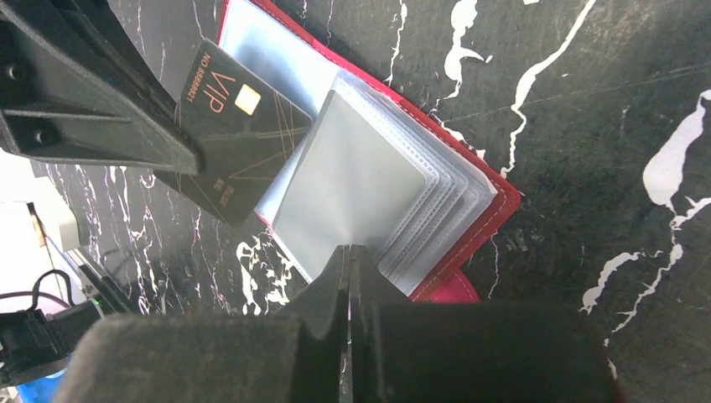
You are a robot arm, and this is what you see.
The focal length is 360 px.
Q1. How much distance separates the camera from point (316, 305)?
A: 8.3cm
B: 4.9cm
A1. A

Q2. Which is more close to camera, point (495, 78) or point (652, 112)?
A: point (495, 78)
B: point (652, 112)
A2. B

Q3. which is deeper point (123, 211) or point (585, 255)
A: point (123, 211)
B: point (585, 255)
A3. A

